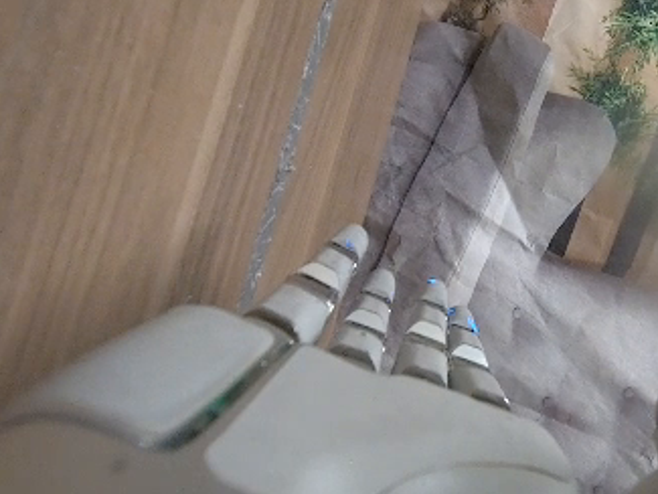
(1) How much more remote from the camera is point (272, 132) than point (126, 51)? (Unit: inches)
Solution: 3.9 inches
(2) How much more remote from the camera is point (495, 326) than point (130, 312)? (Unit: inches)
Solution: 10.5 inches
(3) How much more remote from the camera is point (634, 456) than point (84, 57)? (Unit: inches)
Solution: 10.4 inches
